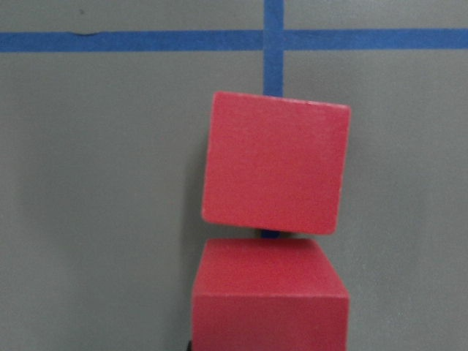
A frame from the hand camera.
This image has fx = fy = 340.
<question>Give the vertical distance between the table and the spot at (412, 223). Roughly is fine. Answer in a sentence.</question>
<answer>It's 0 mm up.</answer>
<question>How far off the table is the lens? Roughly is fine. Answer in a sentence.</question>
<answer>It's 176 mm up.</answer>
